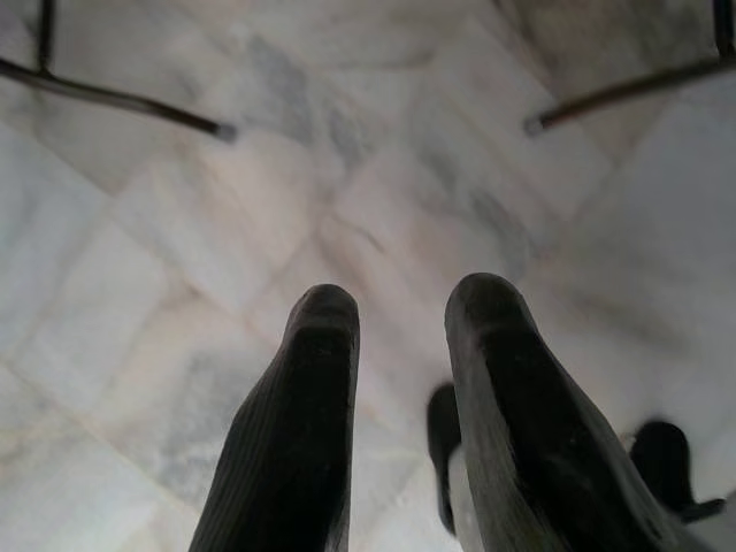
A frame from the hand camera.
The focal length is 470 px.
Query: What's the distance to the pale tiled floor at x=345, y=171 from the camera position, in centimetres? Return JSON.
Result: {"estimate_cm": 65.6}
Query: How far away from the viewer does point x=146, y=215 sit, in centimetres? Return JSON.
Result: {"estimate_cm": 66.4}
Query: What's the camera's distance to point x=156, y=377, in centimetres? Return JSON.
Result: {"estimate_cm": 63.6}
